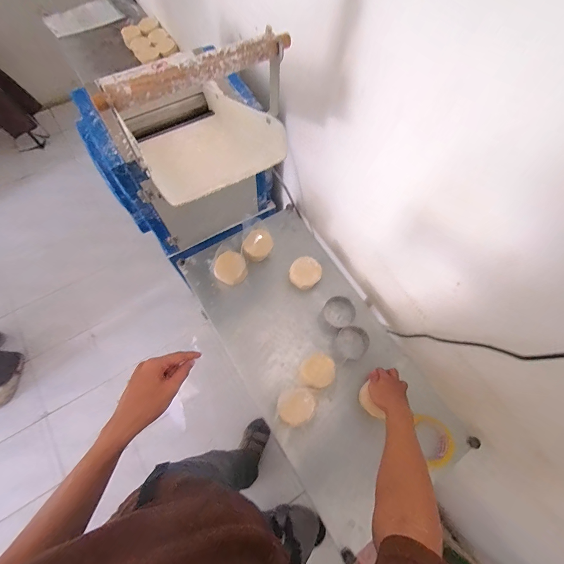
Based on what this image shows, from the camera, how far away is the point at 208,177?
1.788 ft

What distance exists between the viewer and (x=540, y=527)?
677 millimetres

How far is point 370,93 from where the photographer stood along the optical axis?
0.488 meters

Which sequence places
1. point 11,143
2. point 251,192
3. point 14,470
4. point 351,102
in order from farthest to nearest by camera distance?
point 11,143
point 14,470
point 251,192
point 351,102

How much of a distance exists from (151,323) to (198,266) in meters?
0.895

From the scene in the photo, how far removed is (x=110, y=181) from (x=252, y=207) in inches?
16.68

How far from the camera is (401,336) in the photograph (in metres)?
0.762

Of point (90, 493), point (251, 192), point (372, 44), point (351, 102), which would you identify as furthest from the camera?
point (251, 192)

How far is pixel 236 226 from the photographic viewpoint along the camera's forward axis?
950 mm

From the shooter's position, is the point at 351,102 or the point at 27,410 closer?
the point at 351,102

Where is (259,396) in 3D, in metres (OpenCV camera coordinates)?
(-0.054, 0.278, 0.710)

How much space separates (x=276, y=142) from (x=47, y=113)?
228.2 cm

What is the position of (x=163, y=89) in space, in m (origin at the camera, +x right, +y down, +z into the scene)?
(-0.146, -0.238, 0.360)

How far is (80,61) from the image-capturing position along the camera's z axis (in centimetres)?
120.4

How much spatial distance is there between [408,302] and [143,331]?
1342 mm

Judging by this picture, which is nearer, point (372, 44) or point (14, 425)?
point (372, 44)

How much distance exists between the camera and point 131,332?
4.982ft

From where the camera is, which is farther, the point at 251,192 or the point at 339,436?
the point at 251,192

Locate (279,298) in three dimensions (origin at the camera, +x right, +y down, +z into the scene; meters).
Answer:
(-0.006, 0.046, 0.809)

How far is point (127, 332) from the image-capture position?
1.519 meters

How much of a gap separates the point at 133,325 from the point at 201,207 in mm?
999

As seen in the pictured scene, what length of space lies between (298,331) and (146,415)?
442mm
